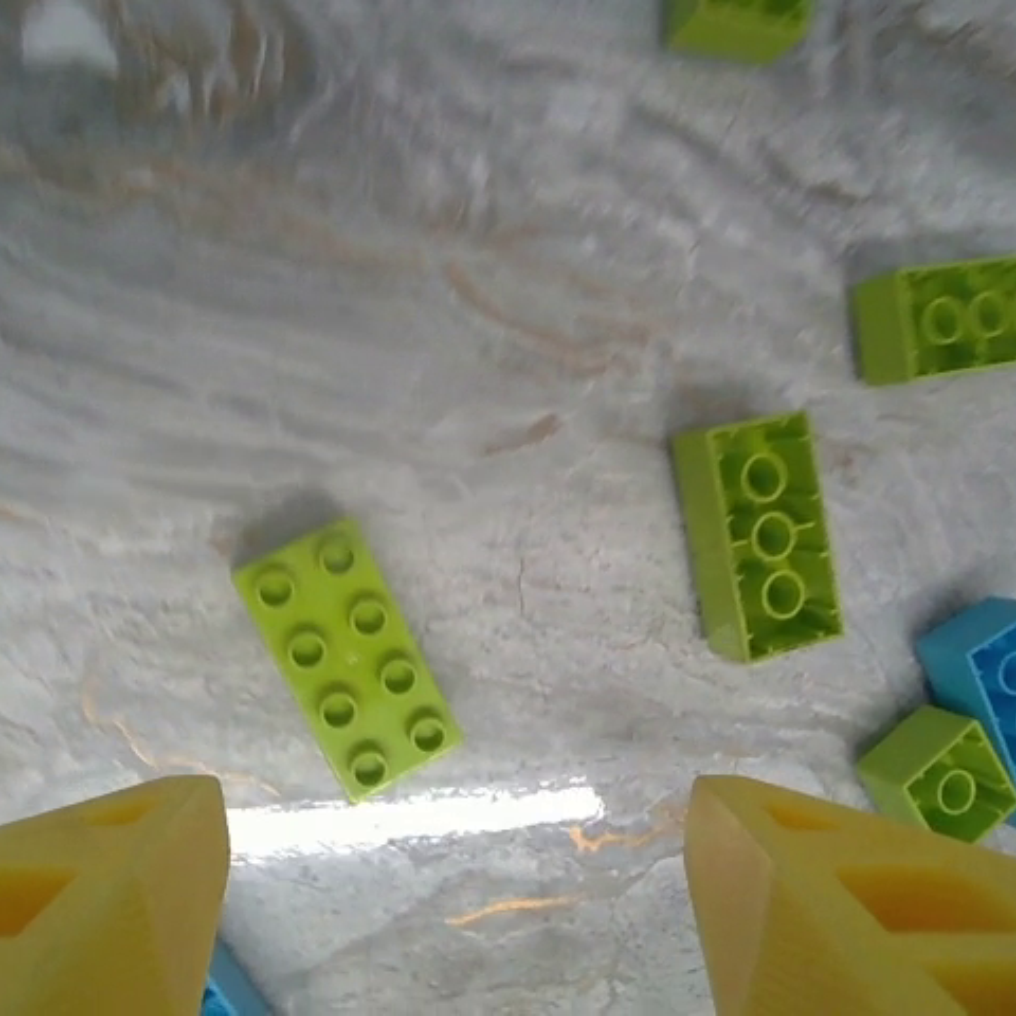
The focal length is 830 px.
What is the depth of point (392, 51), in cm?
21.4
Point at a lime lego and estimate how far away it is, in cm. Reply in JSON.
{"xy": [350, 657], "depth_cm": 19.7}
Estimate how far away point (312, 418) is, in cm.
21.2
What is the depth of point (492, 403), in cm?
22.4
